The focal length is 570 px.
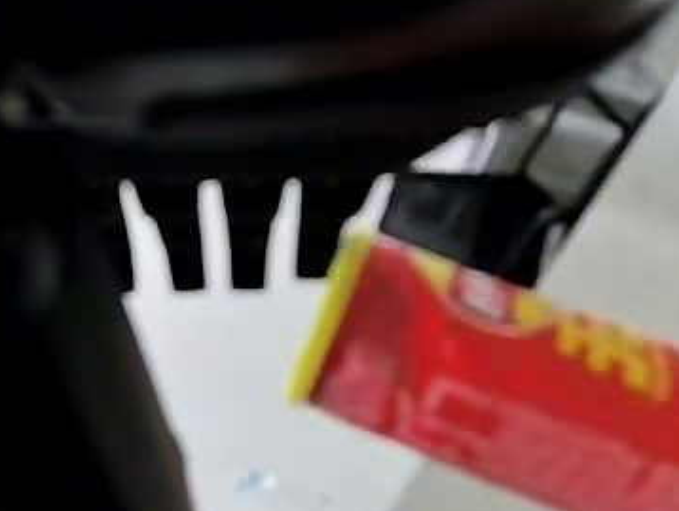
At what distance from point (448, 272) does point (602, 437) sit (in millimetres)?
64

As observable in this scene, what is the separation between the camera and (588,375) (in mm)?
176

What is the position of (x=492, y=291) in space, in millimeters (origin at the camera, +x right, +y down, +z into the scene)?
(48, 12, 193)

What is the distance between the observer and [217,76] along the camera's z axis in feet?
0.17

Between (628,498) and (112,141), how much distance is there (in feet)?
0.57

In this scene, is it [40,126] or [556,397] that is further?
[556,397]

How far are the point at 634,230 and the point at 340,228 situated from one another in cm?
48.2

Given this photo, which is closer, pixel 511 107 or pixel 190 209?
pixel 511 107

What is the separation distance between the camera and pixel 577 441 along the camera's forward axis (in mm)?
171

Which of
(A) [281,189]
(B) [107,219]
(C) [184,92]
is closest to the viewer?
(C) [184,92]

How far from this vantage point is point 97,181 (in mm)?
68

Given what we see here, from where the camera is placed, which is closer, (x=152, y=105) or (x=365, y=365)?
(x=152, y=105)

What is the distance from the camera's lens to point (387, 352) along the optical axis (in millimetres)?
177

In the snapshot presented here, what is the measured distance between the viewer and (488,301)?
18.9cm

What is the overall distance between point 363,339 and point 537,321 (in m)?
0.05

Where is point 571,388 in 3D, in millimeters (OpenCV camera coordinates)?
(66, 39, 174)

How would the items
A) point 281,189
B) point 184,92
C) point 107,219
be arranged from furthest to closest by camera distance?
point 281,189
point 107,219
point 184,92

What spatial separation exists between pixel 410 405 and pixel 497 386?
0.083 feet

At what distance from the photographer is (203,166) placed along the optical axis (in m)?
0.07

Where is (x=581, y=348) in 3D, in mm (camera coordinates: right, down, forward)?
(70, 28, 181)

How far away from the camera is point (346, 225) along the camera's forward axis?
0.456 ft

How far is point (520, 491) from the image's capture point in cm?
17.8
